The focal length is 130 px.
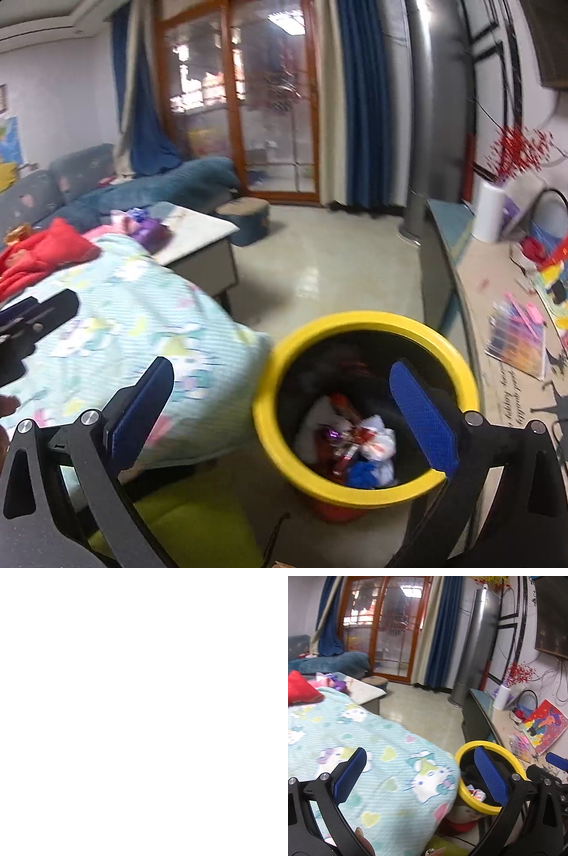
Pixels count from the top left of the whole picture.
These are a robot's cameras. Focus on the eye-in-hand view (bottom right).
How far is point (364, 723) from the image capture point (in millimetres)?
324

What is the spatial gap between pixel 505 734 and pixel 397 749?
66.3 centimetres

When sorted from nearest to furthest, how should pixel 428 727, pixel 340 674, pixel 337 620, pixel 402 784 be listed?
1. pixel 402 784
2. pixel 340 674
3. pixel 428 727
4. pixel 337 620

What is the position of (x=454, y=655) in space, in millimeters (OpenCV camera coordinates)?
(431, -946, 1912)

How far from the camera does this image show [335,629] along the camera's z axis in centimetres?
161.0

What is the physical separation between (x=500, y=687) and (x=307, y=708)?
3.841 feet

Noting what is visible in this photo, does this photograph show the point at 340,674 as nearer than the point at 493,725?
No

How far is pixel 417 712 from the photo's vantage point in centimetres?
154.6

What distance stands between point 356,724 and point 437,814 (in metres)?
0.284

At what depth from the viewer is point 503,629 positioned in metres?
1.272

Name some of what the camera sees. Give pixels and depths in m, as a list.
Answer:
- cartoon-print blanket (332, 740): 0.248 m

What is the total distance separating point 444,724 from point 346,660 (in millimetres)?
1540

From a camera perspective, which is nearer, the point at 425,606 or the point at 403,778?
the point at 403,778

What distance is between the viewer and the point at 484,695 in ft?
3.986

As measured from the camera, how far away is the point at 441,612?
1.459 meters

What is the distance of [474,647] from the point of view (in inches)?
57.84

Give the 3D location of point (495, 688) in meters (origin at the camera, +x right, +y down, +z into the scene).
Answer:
(0.857, -0.342, 1.497)

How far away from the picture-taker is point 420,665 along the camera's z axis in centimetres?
194.3
